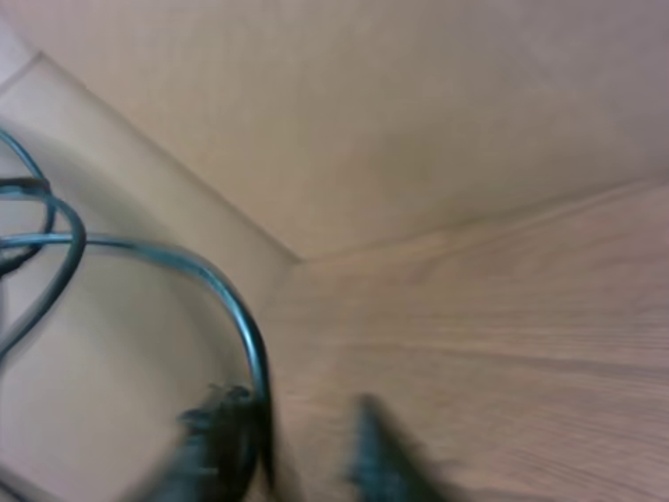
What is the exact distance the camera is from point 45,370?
76.5cm

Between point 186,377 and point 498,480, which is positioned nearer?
point 498,480

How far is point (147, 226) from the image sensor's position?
886mm

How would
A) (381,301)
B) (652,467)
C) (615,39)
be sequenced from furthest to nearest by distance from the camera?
(381,301) > (615,39) > (652,467)

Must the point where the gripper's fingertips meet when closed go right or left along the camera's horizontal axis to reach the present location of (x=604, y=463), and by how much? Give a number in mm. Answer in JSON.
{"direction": "right", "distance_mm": 163}

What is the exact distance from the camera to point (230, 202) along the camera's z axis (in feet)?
3.056

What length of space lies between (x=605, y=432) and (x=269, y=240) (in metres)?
0.786

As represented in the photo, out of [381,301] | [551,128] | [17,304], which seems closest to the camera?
[551,128]

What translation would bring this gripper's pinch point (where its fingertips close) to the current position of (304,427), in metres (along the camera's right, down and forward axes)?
(-0.031, 0.185, 0.466)

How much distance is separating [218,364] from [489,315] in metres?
0.645

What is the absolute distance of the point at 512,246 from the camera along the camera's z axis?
45.6 cm

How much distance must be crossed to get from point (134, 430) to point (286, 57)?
718 mm

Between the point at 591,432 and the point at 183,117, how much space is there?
676mm

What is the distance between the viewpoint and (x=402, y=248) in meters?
0.639

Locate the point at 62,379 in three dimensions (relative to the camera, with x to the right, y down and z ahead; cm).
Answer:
(-48.7, 23.1, 77.5)

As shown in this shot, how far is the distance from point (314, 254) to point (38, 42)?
65.5 centimetres

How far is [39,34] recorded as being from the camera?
772mm

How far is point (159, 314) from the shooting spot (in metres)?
0.872

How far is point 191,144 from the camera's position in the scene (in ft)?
2.600

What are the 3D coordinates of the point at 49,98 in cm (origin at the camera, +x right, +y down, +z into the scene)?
(-56.4, -30.2, 85.5)

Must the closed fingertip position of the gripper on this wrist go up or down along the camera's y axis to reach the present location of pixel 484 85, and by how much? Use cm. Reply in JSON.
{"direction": "up", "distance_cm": 17.1}

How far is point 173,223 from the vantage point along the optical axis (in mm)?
911

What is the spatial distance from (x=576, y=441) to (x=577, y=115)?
238 mm

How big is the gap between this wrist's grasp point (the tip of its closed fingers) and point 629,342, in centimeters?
28.9

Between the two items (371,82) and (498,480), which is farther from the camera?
(371,82)

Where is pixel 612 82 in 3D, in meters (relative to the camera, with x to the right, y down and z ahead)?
(0.195, -0.118, 0.327)
